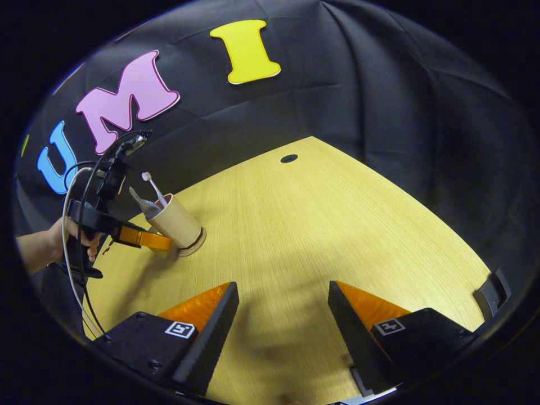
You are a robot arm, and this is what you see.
What's the length of the vector from pixel <246, 224> to pixel <260, 76> (m)?
Answer:
About 0.485 metres.
What's the camera-distance offset of pixel <410, 112> beyond pixel <270, 301> (m)?
Answer:
About 0.141 metres.
how far pixel <301, 310> from pixel <270, 301>
[m]
Answer:
About 0.044 metres.
